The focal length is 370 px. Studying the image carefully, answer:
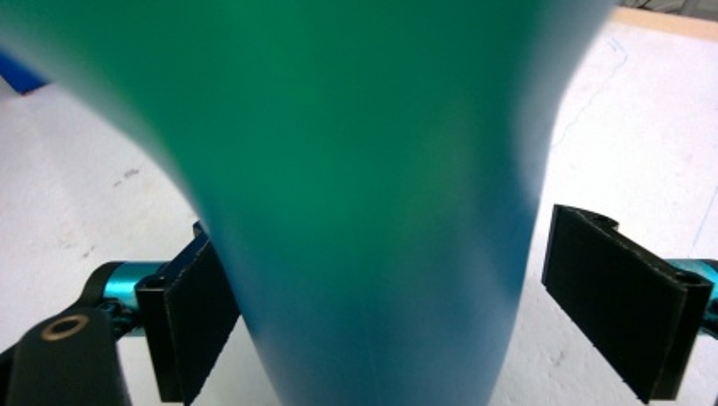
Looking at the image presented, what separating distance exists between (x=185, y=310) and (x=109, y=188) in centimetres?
19.9

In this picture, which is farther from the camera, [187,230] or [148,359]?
[187,230]

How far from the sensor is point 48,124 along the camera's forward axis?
0.945ft

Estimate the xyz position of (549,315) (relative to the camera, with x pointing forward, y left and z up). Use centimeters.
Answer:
(13.8, -7.2, -4.2)

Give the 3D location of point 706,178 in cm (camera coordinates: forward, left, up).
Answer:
(16.6, -15.8, 1.1)

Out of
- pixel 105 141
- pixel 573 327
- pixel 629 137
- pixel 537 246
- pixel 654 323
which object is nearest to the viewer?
pixel 654 323

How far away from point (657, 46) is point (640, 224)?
155 mm

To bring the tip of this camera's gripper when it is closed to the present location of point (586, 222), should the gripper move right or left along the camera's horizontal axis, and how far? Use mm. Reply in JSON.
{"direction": "right", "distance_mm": 43}

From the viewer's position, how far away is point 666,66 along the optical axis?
222 mm

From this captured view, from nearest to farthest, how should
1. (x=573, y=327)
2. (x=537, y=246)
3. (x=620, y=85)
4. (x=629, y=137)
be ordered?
(x=573, y=327) → (x=537, y=246) → (x=629, y=137) → (x=620, y=85)

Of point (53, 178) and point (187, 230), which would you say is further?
point (53, 178)

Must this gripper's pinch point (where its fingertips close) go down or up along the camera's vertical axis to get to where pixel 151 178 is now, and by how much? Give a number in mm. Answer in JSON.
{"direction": "up", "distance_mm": 21}

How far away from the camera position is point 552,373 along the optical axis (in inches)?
4.93

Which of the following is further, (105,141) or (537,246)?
(105,141)

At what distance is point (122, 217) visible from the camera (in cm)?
20.7

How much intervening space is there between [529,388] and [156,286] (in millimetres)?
120

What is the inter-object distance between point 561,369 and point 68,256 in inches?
9.28

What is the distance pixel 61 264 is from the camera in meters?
0.19

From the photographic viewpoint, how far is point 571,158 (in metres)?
0.19

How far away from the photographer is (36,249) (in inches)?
7.92

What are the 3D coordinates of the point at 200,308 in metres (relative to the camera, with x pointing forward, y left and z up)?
(0.075, 0.032, -0.022)

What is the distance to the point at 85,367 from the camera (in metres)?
0.05

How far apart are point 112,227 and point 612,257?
22.8 cm

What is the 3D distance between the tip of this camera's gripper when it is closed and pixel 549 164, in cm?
11.6

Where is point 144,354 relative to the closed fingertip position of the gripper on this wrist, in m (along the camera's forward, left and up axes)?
(0.037, 0.096, -0.056)

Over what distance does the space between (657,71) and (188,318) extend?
0.28 metres

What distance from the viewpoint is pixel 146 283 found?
6.7 centimetres
